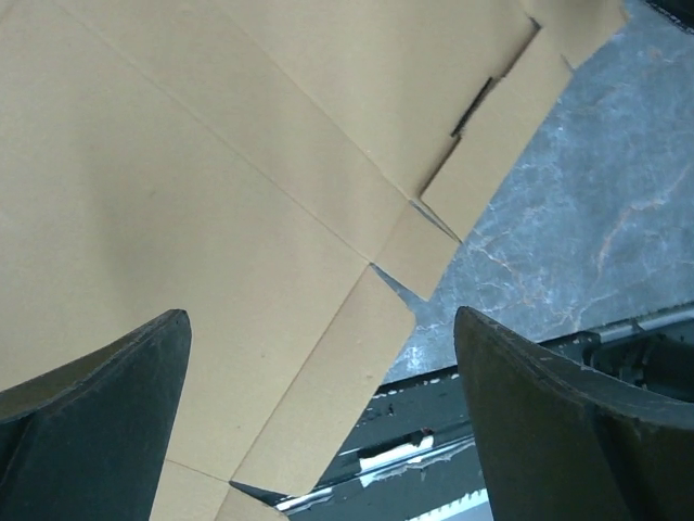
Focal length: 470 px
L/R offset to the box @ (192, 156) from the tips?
It comes to 7.9 cm to the left.
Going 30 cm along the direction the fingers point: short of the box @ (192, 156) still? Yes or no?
no
